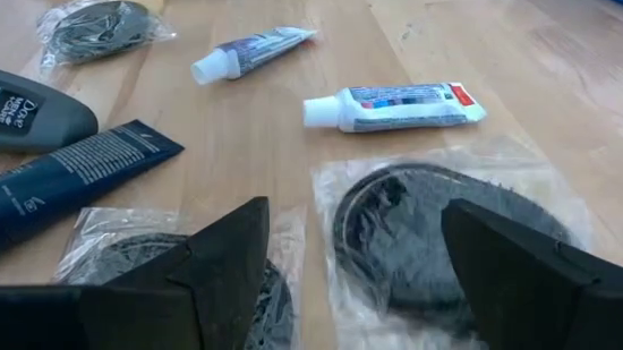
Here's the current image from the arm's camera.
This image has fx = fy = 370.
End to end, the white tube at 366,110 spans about 10.2 cm.
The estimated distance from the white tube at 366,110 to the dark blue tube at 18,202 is 16.6 cm.
